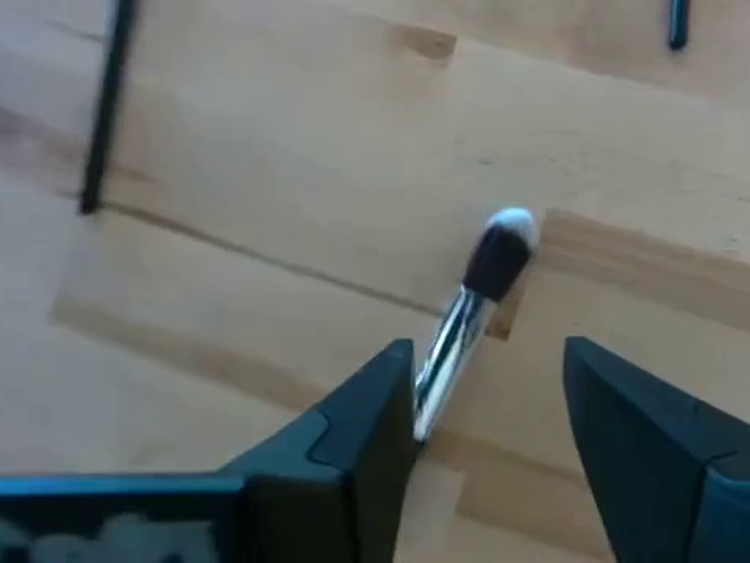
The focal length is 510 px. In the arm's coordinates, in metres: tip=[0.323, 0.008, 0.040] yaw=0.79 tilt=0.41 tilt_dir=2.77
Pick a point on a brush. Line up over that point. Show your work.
Brush: pixel (507, 244)
Going straight down, the gripper lands at: (512, 339)
Offset right in the picture ~ -0.001 m
Offset up in the picture ~ 0.029 m
Picture right, in the arm's axes = (cos(yaw), sin(yaw)) = (cos(0.79), sin(0.79)) = (0.704, 0.710)
Picture up, in the arm's axes = (-sin(yaw), cos(yaw)) = (-0.710, 0.704)
Move = offset right * picture right + offset up * picture up = -0.001 * (0.704, 0.710) + 0.029 * (-0.710, 0.704) = (-0.021, 0.020) m
Target = tip + move = (0.323, 0.008) + (-0.021, 0.020) = (0.302, 0.028) m
Distance to move = sqrt((-0.021)**2 + 0.020**2) = 0.029 m
Lined up before moving (within 0.02 m)? 0.029 >= 0.02, so no
